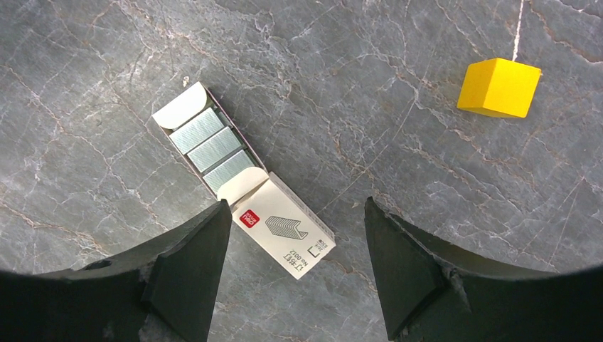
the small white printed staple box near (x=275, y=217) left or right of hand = left
